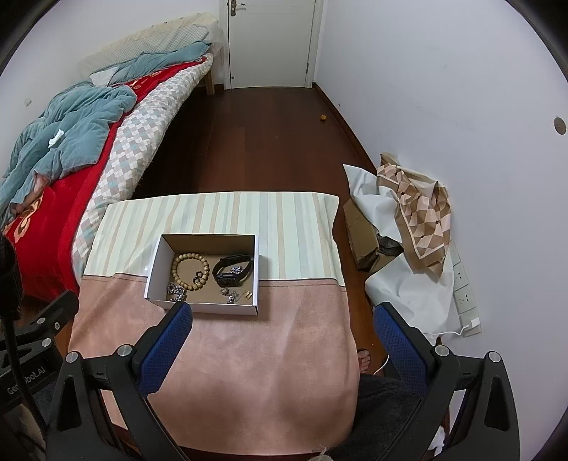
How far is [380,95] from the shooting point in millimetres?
899

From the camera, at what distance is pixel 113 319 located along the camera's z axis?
0.316 metres

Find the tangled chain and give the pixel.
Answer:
(176, 289)

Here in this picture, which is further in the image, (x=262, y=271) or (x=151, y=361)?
(x=262, y=271)

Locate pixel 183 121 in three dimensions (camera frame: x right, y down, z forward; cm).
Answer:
(-80.5, -97.1, 146.1)

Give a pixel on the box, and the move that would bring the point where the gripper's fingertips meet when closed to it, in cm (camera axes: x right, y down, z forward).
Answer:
(202, 308), offset (-12.9, 7.2, 19.3)

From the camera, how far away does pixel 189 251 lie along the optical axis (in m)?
0.396

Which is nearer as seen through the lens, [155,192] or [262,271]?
[262,271]

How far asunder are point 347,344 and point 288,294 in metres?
0.143

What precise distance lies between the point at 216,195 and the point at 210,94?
1.961 meters

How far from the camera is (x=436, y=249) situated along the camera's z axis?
1.943 feet

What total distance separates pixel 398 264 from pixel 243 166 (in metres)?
0.948

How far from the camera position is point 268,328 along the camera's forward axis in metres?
0.346

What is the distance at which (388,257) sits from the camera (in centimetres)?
72.2

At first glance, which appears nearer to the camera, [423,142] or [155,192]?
[423,142]

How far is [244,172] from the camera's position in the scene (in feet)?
3.807

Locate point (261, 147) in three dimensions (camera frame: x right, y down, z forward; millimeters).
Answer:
(-131, -591, 1290)

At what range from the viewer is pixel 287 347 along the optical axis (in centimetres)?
33.1

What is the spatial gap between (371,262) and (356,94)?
44.01 inches
